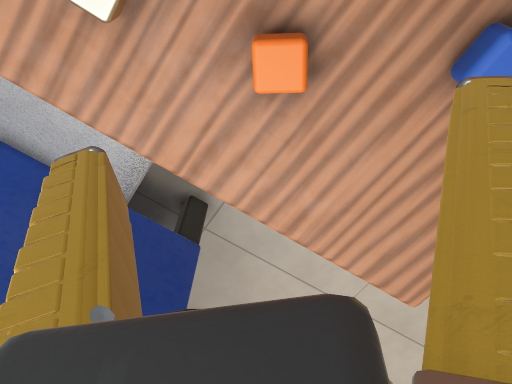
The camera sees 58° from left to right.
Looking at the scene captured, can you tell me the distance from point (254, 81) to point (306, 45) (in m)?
0.056

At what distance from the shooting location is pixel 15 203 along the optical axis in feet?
3.347

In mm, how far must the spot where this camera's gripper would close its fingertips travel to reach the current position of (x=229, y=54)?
296

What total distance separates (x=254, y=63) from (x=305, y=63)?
4.6 cm

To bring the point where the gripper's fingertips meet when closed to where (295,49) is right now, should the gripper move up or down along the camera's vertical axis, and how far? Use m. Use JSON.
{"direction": "up", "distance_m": 0.109}

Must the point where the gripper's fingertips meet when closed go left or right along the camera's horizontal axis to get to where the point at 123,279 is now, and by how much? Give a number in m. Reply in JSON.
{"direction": "left", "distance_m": 0.041}

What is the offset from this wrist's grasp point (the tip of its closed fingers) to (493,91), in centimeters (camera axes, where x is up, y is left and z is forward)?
(1.3, -6.2, -3.4)

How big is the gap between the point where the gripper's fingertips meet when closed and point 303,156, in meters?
0.327

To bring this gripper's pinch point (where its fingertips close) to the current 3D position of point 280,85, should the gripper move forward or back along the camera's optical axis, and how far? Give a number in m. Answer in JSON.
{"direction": "forward", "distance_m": 0.253}

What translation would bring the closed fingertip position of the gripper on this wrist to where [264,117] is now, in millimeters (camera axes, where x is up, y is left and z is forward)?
(60, -1, 302)

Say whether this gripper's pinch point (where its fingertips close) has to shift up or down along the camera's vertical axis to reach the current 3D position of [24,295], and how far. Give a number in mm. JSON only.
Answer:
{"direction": "down", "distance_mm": 38}

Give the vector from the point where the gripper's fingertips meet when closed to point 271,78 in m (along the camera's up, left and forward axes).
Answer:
(0.087, -0.007, 0.250)

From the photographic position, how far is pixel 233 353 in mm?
32

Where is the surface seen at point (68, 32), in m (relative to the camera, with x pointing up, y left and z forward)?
(0.151, 0.177, 0.434)

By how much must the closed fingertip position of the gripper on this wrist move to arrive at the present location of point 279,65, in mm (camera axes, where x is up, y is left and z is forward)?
(97, -13, 244)

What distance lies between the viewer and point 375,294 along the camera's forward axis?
5.423 feet

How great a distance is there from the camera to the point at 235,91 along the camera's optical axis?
45.8 cm

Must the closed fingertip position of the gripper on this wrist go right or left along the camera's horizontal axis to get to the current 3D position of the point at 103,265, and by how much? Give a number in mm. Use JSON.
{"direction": "left", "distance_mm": 42}

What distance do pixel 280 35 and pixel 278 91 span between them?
49mm

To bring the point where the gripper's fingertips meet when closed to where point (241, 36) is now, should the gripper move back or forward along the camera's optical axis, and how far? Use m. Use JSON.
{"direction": "forward", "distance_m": 0.262}
